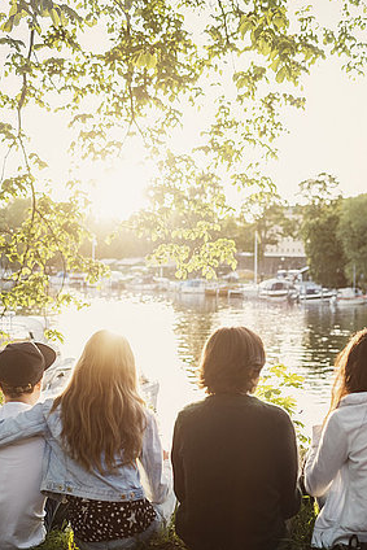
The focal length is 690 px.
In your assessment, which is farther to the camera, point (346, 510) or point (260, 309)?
point (260, 309)

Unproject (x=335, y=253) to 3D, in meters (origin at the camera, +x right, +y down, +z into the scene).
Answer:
(17.23, -2.42, 77.63)

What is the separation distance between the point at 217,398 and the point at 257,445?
0.33 m

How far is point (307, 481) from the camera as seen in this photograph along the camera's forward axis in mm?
3652

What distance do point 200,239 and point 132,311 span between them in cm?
5412

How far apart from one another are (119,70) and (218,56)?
1.05 metres

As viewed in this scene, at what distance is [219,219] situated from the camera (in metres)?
7.73

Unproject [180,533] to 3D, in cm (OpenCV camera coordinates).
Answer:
(-2, 144, 374)

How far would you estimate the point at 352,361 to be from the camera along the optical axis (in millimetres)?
3610

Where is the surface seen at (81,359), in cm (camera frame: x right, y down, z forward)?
(-56, 46, 373)

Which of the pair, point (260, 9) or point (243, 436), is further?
point (260, 9)

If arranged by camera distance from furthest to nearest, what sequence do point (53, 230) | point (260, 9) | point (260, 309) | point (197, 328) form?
point (260, 309) > point (197, 328) > point (53, 230) > point (260, 9)

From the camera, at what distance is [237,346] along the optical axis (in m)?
3.64

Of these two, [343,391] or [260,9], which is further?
[260,9]

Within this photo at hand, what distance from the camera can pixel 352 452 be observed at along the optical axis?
3.46m

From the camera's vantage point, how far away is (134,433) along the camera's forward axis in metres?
3.68

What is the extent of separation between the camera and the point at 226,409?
3.59 meters

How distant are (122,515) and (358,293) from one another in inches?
2646

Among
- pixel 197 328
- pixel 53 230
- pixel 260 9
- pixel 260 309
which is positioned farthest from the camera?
pixel 260 309

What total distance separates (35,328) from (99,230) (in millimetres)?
17965

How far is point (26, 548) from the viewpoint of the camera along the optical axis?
3740 millimetres

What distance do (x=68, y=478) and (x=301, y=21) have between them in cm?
499

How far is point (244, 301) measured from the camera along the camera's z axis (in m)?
75.2
